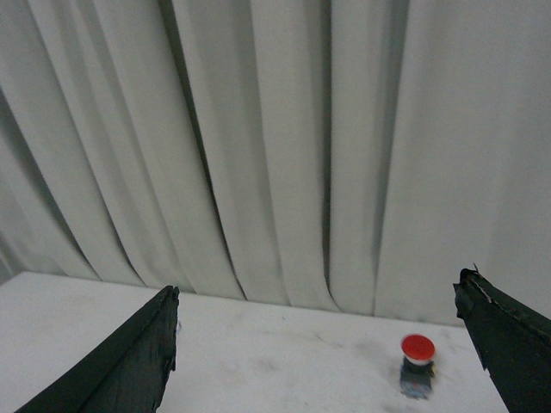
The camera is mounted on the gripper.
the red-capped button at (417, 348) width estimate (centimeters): 3.8
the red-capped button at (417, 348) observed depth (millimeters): 406
